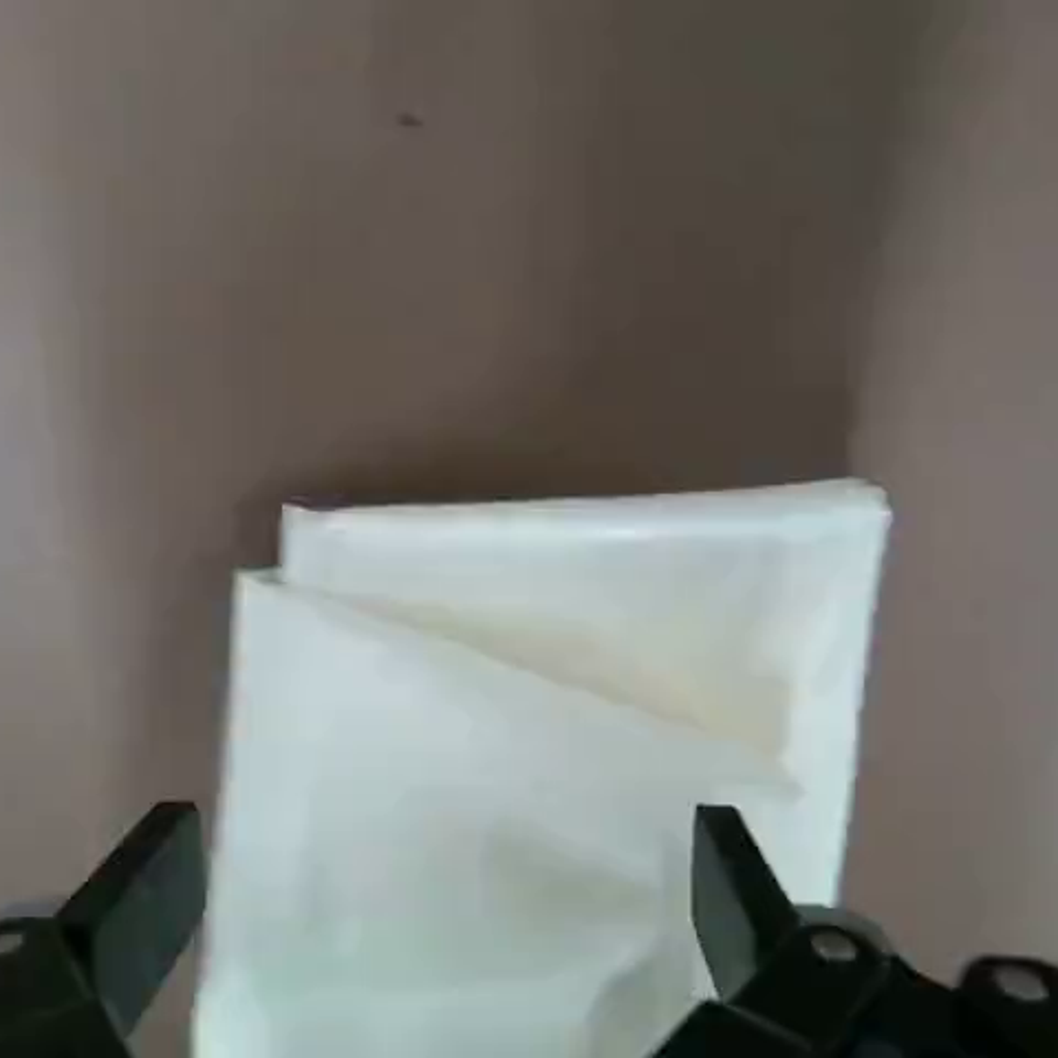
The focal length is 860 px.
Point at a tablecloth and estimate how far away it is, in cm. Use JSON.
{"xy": [538, 730], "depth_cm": 20.8}
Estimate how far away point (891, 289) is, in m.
0.27
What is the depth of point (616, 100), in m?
0.23
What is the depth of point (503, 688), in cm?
20.4
